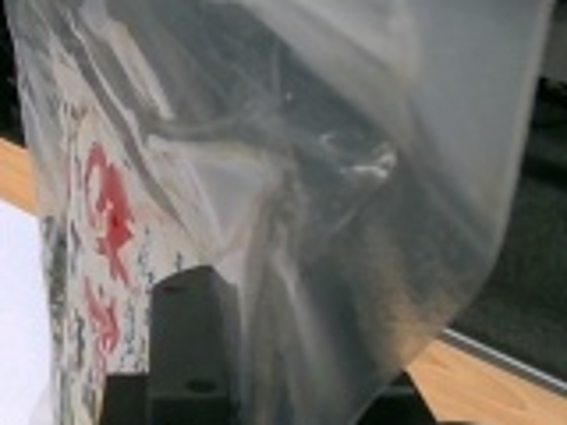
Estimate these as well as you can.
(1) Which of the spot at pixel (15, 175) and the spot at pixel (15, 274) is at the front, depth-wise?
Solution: the spot at pixel (15, 274)
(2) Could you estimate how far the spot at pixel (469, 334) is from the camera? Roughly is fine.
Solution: approximately 141 cm
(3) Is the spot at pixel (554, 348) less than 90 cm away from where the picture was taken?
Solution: no
